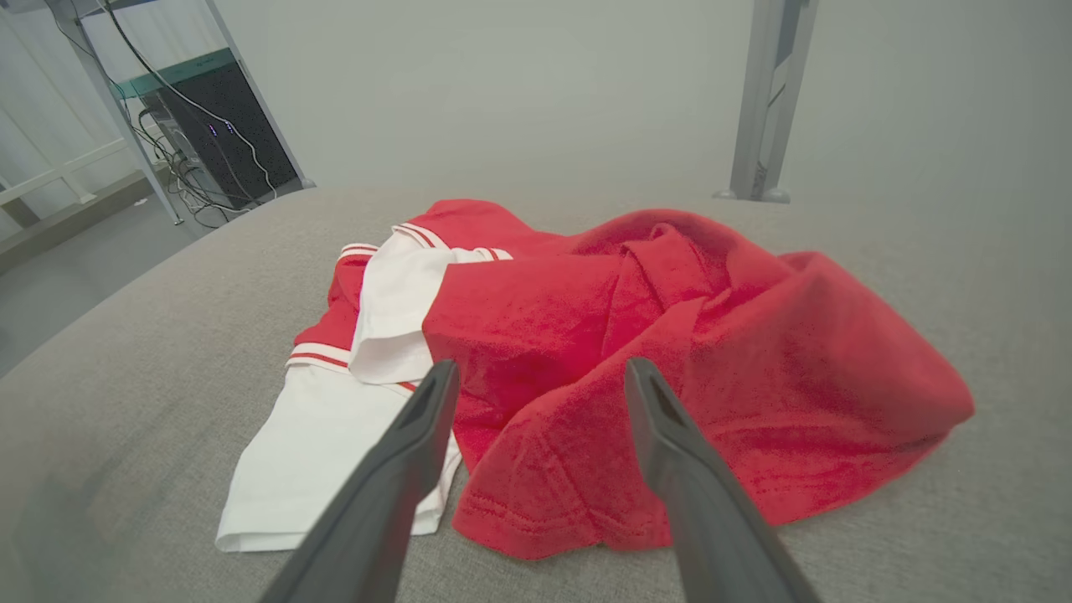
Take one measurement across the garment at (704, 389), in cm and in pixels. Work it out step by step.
Actual size ≈ 27.7 cm
Opposite edges: (353, 371), (972, 404)
Apparent size = √((972 - 353)² + (404 - 371)²) = 620 px
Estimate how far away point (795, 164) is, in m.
0.586
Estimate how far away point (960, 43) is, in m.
0.425
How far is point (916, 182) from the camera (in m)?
0.533
